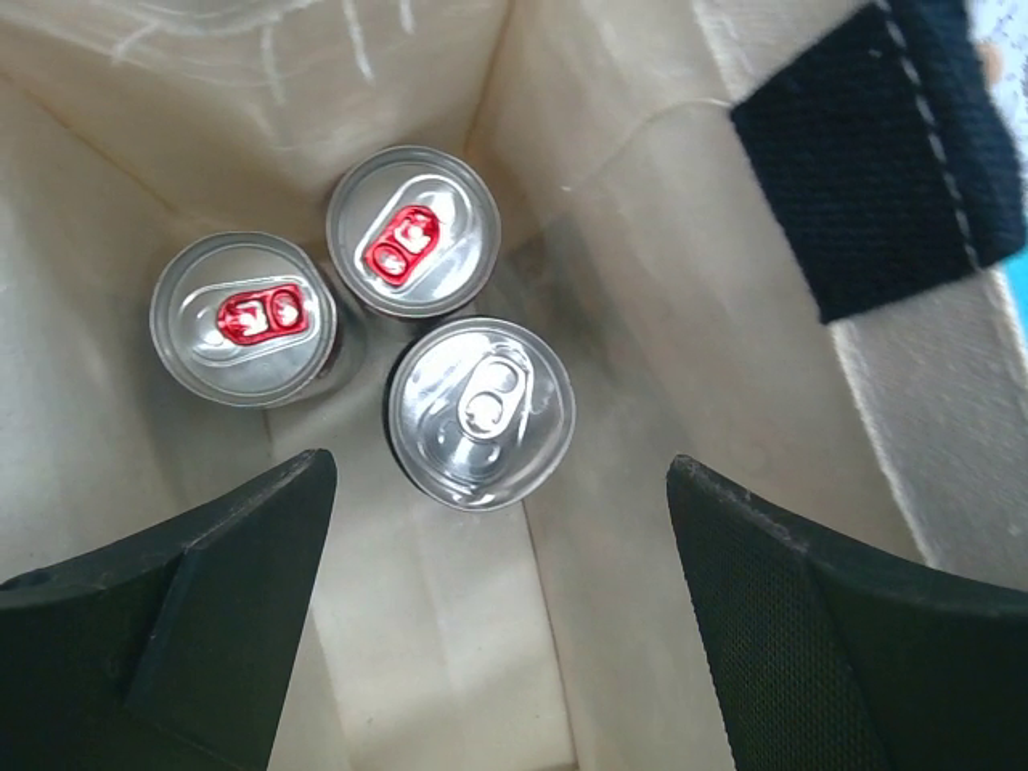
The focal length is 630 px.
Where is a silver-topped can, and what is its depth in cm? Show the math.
Pixel: (479, 397)
Edges: (415, 484), (542, 341)
Size in the image = √((542 − 415)² + (484 − 341)²) = 191 px
True size ≈ 5.4 cm
Depth = focal length × true size / size in the image = 630 × 5.4 / 191 = 17.8 cm
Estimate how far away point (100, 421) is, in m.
0.166
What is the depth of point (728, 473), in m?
0.165
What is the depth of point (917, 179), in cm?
8.4
